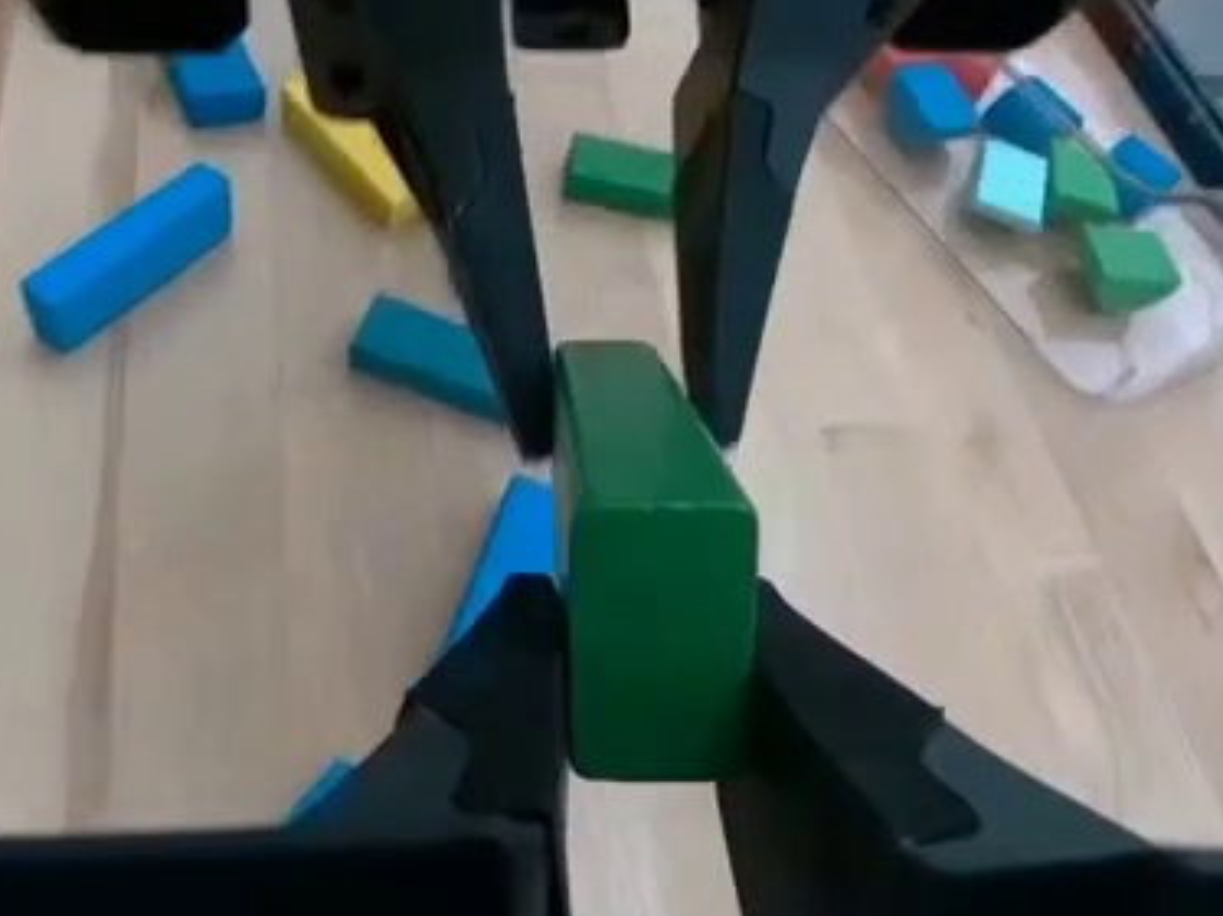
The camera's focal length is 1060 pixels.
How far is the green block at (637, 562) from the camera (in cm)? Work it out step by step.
True size ≈ 1.6 cm
Edges: (560, 562), (757, 562)
Apparent size = 757 - 560 = 197 px
Distance = focal length · true size / apparent size = 1060 · 1.6 / 197 = 8.6 cm
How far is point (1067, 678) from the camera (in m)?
0.346
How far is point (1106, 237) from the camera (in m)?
0.442
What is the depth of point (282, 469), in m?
0.327
